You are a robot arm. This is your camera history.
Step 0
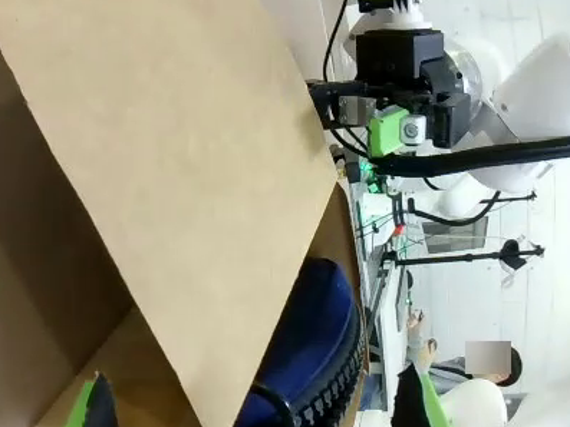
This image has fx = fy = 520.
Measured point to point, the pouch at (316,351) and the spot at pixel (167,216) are 12.3 cm apart.
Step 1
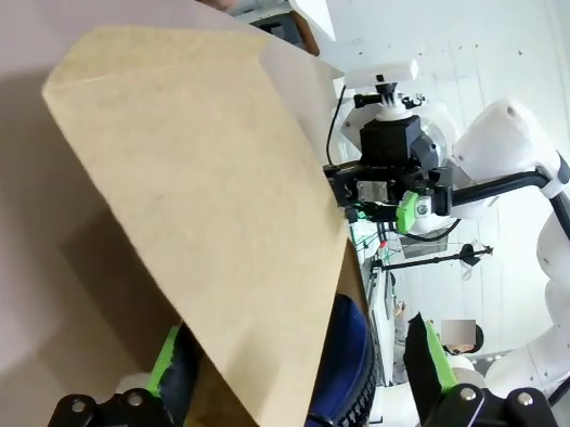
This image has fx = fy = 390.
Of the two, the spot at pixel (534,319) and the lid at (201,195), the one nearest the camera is the lid at (201,195).
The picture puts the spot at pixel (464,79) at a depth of 281.2 cm.
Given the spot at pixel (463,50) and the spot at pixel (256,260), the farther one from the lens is the spot at pixel (463,50).
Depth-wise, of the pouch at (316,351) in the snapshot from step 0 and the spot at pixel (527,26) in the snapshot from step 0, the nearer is the pouch at (316,351) in the snapshot from step 0.
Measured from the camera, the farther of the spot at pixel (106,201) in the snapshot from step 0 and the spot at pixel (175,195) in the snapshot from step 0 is the spot at pixel (175,195) in the snapshot from step 0.
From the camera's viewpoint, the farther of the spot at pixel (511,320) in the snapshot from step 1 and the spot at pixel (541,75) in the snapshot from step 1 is the spot at pixel (511,320) in the snapshot from step 1.
